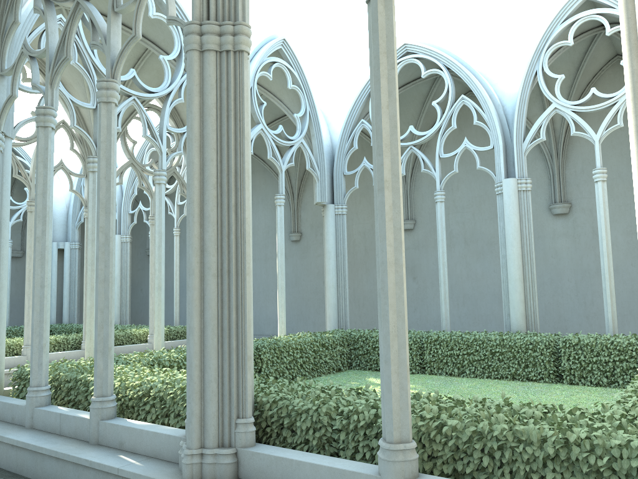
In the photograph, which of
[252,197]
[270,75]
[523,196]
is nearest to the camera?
[523,196]

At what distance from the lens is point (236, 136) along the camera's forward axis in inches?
181

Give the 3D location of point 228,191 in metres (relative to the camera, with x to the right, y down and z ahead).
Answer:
(-0.75, -0.40, 4.55)

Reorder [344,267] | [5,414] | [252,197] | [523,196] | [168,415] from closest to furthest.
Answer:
[168,415]
[5,414]
[523,196]
[344,267]
[252,197]

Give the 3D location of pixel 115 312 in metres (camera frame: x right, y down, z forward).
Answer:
(-7.09, 2.53, 19.25)

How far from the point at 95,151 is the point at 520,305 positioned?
844 cm

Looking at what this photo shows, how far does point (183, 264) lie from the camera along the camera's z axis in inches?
948

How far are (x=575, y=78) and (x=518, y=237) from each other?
548 cm

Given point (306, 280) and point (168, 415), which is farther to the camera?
point (306, 280)

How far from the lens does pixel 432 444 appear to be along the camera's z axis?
12.4 feet

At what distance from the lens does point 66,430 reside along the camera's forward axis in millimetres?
5747

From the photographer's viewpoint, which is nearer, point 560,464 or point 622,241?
point 560,464

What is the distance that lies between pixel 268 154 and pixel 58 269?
13587mm

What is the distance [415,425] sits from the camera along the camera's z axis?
3.85 metres

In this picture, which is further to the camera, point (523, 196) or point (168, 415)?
point (523, 196)

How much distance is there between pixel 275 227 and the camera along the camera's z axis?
21069 millimetres

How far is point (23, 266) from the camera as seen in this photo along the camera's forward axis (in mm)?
24773

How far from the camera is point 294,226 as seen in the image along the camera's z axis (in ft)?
66.7

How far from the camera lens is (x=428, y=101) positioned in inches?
633

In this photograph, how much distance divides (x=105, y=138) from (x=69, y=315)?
17672mm

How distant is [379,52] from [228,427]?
3035 millimetres

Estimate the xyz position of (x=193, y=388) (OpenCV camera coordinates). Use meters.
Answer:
(-0.99, 1.17, 4.34)

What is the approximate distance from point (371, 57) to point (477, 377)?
8.34m
